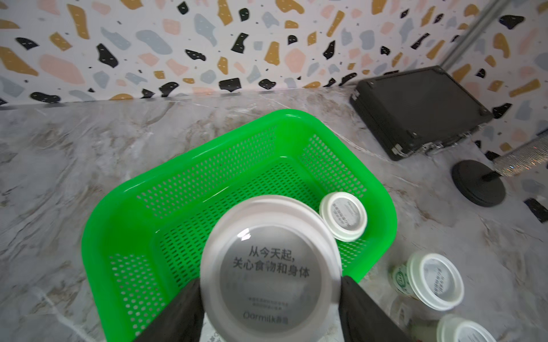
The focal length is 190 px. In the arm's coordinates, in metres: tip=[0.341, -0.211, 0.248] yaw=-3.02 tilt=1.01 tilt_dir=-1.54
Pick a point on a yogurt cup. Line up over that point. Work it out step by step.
Yogurt cup: pixel (269, 275)
Going straight down, the gripper lands at: (271, 286)
Gap right in the image ≈ -0.003 m
Gap up in the image ≈ 0.003 m
Image right, in the arm's axes = (cos(yaw), sin(yaw)) = (cos(-3.02), sin(-3.02)) = (-0.993, -0.121)
Image up, in the arm's axes = (-sin(yaw), cos(yaw)) = (0.121, -0.993)
Move = gap right × image right + gap up × image up = -0.003 × (-0.993, -0.121) + 0.003 × (0.121, -0.993) = (0.003, -0.003) m
Goal = tip + move = (0.341, -0.211) + (0.003, -0.003) = (0.344, -0.214) m
Distance to move = √(0.003² + (-0.003)²) = 0.004 m
Lined up before the move (within 0.02 m)? 0.004 < 0.02, so yes
